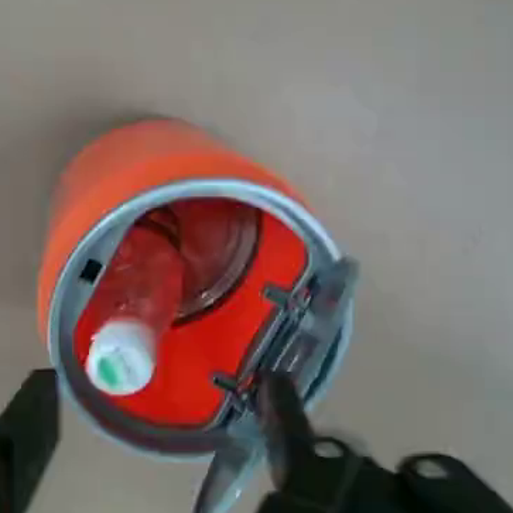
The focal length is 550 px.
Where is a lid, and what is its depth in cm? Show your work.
Position in the image: (120, 363)
Opposite edges: (120, 318), (120, 394)
Size in the image = 394 - 318 = 76 px
Actual size ≈ 3.6 cm
Distance = focal length · actual size / size in the image = 550 · 3.6 / 76 = 26.1 cm
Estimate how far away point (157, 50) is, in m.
0.45
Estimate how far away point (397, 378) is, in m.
0.57
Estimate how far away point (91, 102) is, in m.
0.45
